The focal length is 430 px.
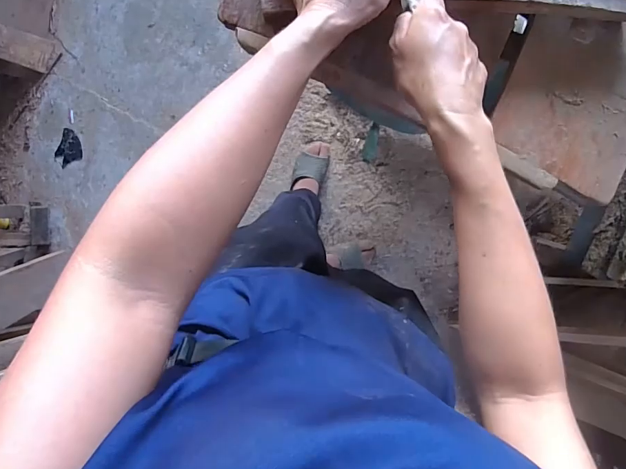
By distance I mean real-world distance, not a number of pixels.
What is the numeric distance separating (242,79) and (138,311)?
0.476 ft

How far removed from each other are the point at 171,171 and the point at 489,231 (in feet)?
0.66

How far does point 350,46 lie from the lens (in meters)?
0.39

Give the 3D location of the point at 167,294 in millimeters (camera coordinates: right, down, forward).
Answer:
(-74, 29, 204)

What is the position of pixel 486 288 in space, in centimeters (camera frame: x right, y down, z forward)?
(11.7, 3.6, 26.8)

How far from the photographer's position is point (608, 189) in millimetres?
379

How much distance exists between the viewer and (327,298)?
37.2 centimetres

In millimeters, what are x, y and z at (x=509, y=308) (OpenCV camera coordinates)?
(131, 48, 259)

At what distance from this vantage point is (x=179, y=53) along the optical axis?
1.20m

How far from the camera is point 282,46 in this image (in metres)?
0.25

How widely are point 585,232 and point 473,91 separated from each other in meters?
0.42

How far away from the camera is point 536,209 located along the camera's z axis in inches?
45.75

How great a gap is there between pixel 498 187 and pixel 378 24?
0.746ft

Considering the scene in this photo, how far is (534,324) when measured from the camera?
0.25 metres

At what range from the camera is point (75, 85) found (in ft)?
3.96

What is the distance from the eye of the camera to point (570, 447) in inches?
8.36
